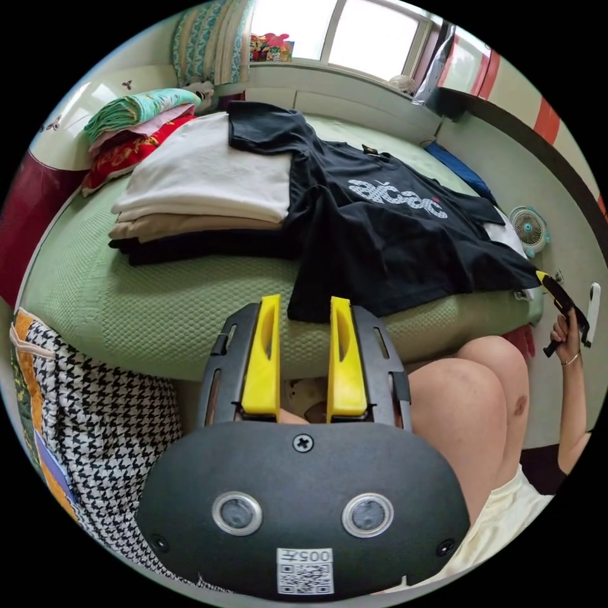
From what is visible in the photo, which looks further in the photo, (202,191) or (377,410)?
(202,191)

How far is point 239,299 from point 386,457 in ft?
0.618

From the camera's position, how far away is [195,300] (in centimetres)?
18.1

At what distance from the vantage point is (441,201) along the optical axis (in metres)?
0.370

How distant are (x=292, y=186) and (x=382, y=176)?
32.9 cm

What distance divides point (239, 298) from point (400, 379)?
0.173 meters

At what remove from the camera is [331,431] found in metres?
0.049

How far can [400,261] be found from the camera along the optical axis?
0.733ft

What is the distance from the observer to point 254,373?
0.239 ft

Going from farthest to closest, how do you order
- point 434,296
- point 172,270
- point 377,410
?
point 434,296 → point 172,270 → point 377,410

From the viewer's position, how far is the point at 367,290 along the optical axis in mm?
203

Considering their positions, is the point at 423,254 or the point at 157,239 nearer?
the point at 157,239

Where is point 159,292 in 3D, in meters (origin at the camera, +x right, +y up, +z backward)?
(-0.180, 0.019, -0.175)

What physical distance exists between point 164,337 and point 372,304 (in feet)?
0.816

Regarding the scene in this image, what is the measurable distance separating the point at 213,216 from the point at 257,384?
0.181 m

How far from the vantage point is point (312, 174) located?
22.4 centimetres

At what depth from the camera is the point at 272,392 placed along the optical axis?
0.067 metres

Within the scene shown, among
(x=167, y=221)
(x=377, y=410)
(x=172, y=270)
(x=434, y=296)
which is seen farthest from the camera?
(x=434, y=296)

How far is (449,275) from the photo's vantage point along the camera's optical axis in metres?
0.242

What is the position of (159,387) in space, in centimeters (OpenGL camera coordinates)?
(-38.6, -20.9, -34.8)

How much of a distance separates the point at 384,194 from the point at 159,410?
74.9cm

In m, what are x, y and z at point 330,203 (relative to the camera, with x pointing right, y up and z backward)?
(0.026, 0.113, -0.173)

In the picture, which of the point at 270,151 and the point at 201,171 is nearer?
the point at 201,171
